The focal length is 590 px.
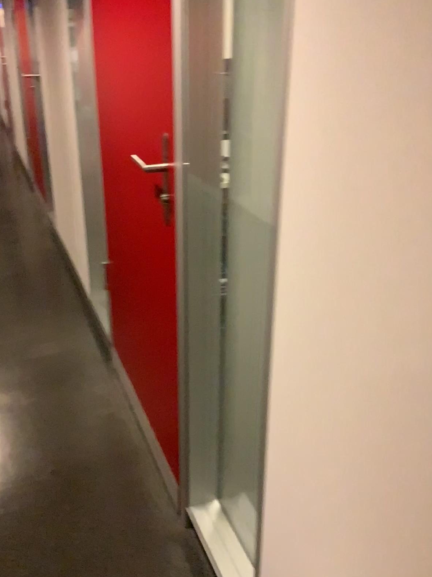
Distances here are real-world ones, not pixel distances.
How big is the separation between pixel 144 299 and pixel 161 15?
2.74 ft

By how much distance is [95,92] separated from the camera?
2378mm

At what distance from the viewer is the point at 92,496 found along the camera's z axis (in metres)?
1.87

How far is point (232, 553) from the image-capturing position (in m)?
1.56

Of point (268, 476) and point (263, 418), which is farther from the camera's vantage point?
point (263, 418)

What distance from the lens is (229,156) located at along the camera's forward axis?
130 cm

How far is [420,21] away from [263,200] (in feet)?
2.21

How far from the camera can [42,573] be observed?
1.60m

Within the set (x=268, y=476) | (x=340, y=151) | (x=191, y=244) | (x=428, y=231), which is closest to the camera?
(x=428, y=231)

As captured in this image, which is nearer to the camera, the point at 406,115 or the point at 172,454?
the point at 406,115

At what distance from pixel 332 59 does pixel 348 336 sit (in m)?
0.35

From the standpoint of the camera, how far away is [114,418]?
7.39 feet

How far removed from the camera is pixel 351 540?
2.78ft

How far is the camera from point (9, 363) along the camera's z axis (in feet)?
8.58

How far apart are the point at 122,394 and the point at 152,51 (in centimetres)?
141

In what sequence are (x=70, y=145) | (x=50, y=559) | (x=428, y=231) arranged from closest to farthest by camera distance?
(x=428, y=231)
(x=50, y=559)
(x=70, y=145)

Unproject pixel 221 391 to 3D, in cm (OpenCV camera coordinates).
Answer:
(2, 27, 155)

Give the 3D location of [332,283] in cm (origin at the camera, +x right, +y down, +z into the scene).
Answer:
(16, -1, 80)

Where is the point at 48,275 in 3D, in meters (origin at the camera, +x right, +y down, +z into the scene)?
(-1.02, -0.08, 3.55)

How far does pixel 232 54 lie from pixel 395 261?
73cm

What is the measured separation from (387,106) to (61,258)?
3.40 metres

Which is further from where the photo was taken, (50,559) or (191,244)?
(50,559)

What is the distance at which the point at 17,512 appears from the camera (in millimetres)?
1799
